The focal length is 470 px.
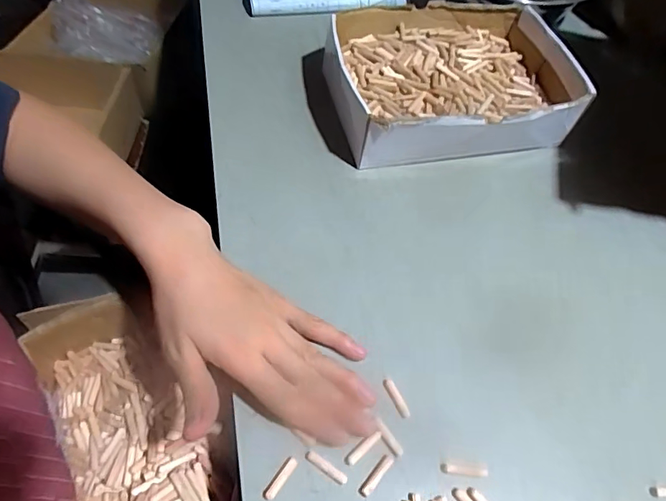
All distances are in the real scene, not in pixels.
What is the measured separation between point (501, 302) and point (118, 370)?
13.65 inches

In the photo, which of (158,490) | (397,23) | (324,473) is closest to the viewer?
(324,473)

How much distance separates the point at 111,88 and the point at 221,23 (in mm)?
376

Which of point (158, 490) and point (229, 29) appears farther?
point (229, 29)

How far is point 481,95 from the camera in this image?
48.5cm

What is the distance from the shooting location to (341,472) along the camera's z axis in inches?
12.05

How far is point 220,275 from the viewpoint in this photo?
1.076 feet

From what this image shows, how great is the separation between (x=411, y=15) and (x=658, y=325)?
0.39 meters

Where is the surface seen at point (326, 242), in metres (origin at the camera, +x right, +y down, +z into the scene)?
(-0.006, -0.007, 0.424)

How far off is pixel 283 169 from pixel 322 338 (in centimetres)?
18.2

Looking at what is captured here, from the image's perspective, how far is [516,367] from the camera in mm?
369

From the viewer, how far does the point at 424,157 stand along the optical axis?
1.518 ft

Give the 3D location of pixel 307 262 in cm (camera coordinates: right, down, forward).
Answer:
(-2.3, 1.0, 41.6)

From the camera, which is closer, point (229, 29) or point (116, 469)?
point (116, 469)

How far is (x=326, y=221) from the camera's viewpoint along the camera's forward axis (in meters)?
0.43

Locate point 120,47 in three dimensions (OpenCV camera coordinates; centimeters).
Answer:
(-43.6, -41.7, 94.6)

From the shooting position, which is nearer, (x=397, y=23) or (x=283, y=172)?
(x=283, y=172)

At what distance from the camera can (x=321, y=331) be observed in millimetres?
348

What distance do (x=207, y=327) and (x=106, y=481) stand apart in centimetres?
16.5

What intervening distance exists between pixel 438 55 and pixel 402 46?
4.1 centimetres

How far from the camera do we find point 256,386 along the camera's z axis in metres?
0.30

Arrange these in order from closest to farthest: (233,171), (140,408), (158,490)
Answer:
(158,490) < (140,408) < (233,171)

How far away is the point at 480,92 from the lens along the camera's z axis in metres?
0.49
